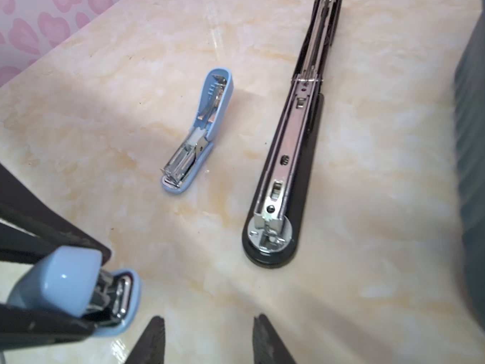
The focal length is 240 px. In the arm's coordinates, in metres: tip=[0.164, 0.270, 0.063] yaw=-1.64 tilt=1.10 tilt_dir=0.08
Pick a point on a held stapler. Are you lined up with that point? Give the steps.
Held stapler: pixel (66, 277)
Spot straight below the gripper: (233, 342)
Offset right in the image: about -0.043 m
Offset up in the image: about 0.014 m
Image right, in the arm's axes = (cos(yaw), sin(yaw)) = (cos(-1.64), sin(-1.64)) = (-0.069, -0.998)
Image up, in the arm's axes = (-sin(yaw), cos(yaw)) = (0.998, -0.069)
Move = offset right * image right + offset up * image up = -0.043 * (-0.069, -0.998) + 0.014 * (0.998, -0.069) = (0.017, 0.042) m
Target = tip + move = (0.164, 0.270) + (0.017, 0.042) = (0.181, 0.312) m
Distance to move = sqrt(0.017^2 + 0.042^2) = 0.045 m
Lined up (within 0.02 m)? 0.045 >= 0.02, so no
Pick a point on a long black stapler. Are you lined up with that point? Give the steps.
Long black stapler: pixel (288, 143)
Spot straight below the gripper: (233, 342)
Offset right in the image: about 0.054 m
Offset up in the image: about 0.109 m
Image right, in the arm's axes = (cos(yaw), sin(yaw)) = (cos(-1.64), sin(-1.64)) = (-0.069, -0.998)
Image up, in the arm's axes = (-sin(yaw), cos(yaw)) = (0.998, -0.069)
Move = offset right * image right + offset up * image up = 0.054 * (-0.069, -0.998) + 0.109 * (0.998, -0.069) = (0.105, -0.061) m
Target = tip + move = (0.164, 0.270) + (0.105, -0.061) = (0.269, 0.209) m
Distance to move = sqrt(0.105^2 + (-0.061)^2) = 0.121 m
Lined up (within 0.02 m)? 0.121 >= 0.02, so no
